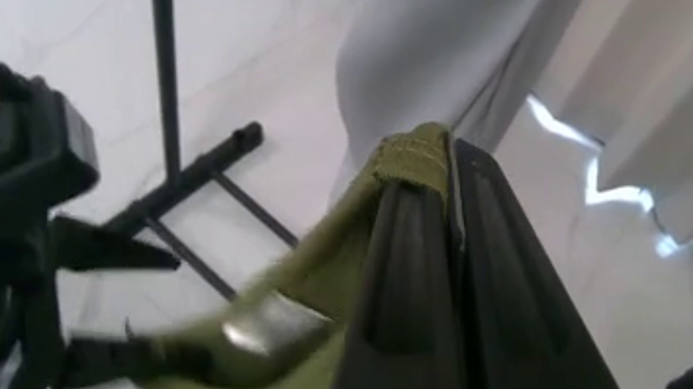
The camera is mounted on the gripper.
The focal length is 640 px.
- Please identify which of the spot at pixel (688, 47) and the spot at pixel (290, 90) is nearest the camera. Answer in a sentence.
- In this photo, of the spot at pixel (688, 47) and the spot at pixel (290, 90), the one closer to the camera is the spot at pixel (688, 47).
- Estimate the camera's range to the spot at pixel (226, 217). Answer in a sentence.
- The spot at pixel (226, 217) appears at a camera distance of 109.7 cm.
- Is the spot at pixel (576, 272) in excess of 56 cm from the lens? (yes/no)
- yes
- Tell me if the spot at pixel (600, 296) is beyond 200 cm from the camera. (yes/no)
- no
- Let me know the depth of the spot at pixel (304, 79). Answer in a sentence.
- The spot at pixel (304, 79) is at a depth of 129.1 cm.
- How far is the spot at pixel (53, 38) from where the picture was taken? Answer in a sentence.
- Looking through the camera, the spot at pixel (53, 38) is about 123.8 cm away.
- Work out how far the spot at pixel (290, 90) is from the spot at pixel (304, 79). Answer in a sentence.
- The 3D distance between the spot at pixel (290, 90) and the spot at pixel (304, 79) comes to 4.4 cm.
